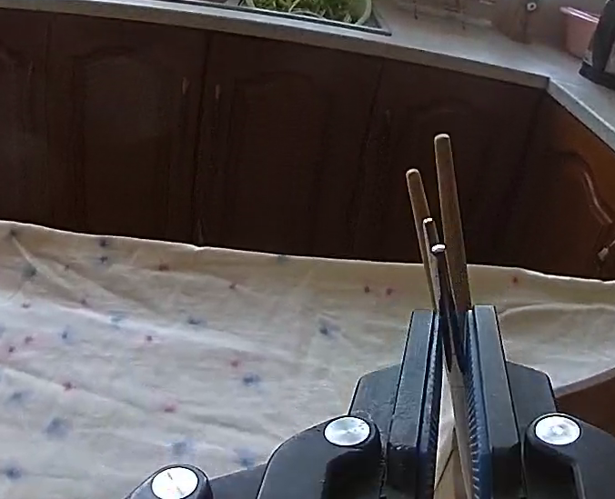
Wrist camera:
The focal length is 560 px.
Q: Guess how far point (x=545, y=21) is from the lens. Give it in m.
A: 1.403
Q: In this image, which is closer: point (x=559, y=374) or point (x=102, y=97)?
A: point (x=559, y=374)
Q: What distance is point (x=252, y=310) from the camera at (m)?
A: 0.419
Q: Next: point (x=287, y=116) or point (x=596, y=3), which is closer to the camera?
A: point (x=287, y=116)
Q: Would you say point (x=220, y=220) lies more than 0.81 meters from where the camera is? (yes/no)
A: Yes.
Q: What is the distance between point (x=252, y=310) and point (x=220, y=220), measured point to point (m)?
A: 0.872
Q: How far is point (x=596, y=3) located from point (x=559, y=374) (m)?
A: 1.549
